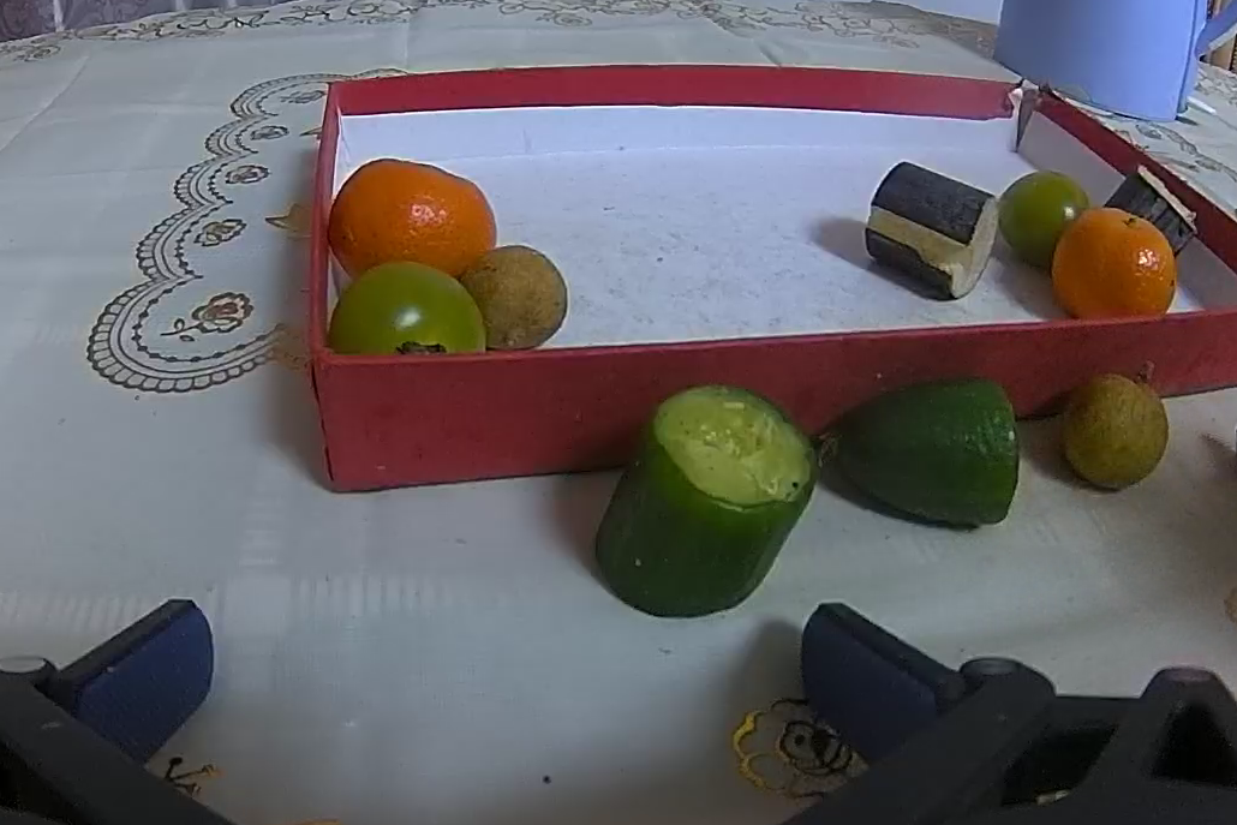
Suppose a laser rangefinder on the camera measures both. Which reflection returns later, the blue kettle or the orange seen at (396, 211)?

The blue kettle.

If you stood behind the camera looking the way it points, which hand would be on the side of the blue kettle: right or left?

Right.

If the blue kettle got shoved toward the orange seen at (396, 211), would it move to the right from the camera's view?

No.

